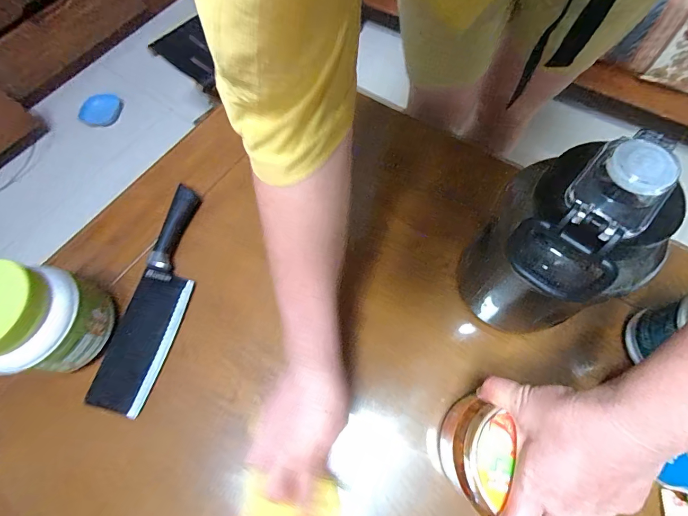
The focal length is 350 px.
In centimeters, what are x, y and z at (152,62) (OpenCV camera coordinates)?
(-81.3, -82.9, 147.3)

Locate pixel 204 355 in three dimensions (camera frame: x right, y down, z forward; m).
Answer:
(-0.168, 0.118, 0.420)

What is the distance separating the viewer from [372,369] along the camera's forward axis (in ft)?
1.306

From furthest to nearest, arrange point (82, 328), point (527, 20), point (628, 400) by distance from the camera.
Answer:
point (527, 20)
point (82, 328)
point (628, 400)

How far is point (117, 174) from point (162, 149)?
0.203 m

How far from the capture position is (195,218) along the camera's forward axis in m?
0.499

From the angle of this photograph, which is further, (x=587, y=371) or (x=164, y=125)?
(x=164, y=125)

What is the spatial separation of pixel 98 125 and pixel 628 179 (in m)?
1.658

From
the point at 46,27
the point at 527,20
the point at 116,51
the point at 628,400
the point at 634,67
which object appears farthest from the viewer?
the point at 116,51

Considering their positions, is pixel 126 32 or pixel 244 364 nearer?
pixel 244 364

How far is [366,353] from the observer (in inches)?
15.90

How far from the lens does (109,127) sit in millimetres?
1327

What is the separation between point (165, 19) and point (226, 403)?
6.341ft

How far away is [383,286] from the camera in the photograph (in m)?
0.430

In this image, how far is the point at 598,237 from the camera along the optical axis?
22.0cm

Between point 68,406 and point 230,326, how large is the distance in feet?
0.647

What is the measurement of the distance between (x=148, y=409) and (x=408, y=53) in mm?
611

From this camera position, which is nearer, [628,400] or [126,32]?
[628,400]

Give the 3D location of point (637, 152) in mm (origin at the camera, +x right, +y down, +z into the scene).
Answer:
(182, -65, 214)

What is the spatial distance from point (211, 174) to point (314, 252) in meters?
0.325

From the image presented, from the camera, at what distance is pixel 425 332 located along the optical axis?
41.5 centimetres

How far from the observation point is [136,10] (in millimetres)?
1505

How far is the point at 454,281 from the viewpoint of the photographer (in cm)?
43.5
